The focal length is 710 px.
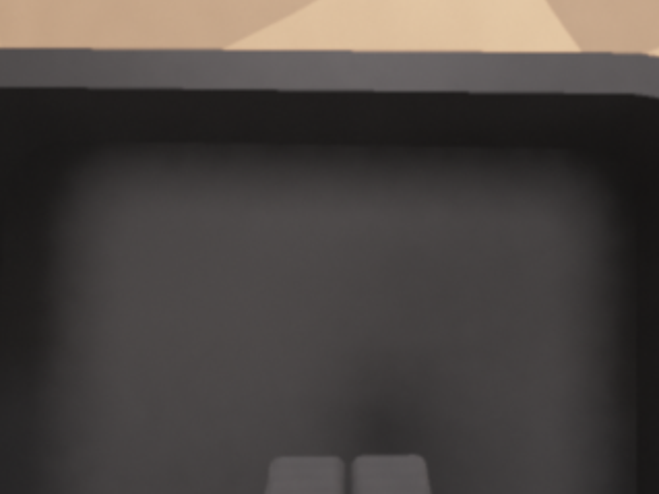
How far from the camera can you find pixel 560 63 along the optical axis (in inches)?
3.62

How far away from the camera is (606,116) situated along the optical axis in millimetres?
101

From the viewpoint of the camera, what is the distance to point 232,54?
0.097m

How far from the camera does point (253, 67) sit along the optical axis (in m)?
0.097

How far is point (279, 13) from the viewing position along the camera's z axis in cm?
13.3

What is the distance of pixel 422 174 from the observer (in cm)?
12.3

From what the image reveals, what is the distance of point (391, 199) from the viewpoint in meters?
0.124

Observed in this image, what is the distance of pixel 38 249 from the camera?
13.0 cm

